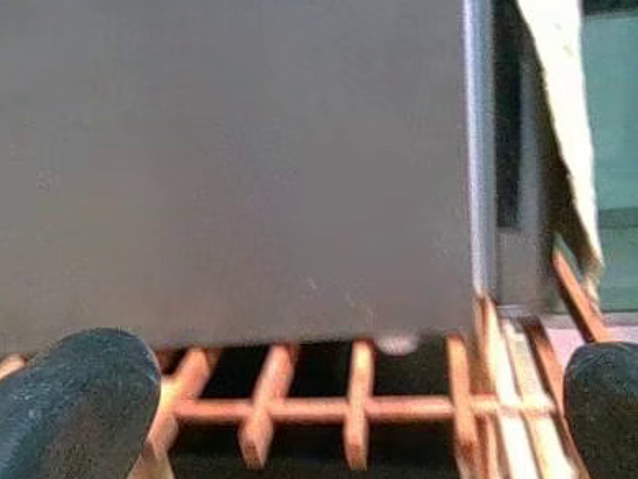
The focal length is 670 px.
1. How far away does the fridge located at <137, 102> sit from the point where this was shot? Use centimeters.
It's 33.7 cm away.
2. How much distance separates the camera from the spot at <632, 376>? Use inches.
Its depth is about 3.3 in.
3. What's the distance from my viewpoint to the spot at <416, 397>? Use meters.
0.374 m or so.
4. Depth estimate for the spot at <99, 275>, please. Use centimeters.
Looks like 38.0 cm.
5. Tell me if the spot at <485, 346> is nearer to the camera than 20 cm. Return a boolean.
False
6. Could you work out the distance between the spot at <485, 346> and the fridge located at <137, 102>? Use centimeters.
About 22.2 cm apart.
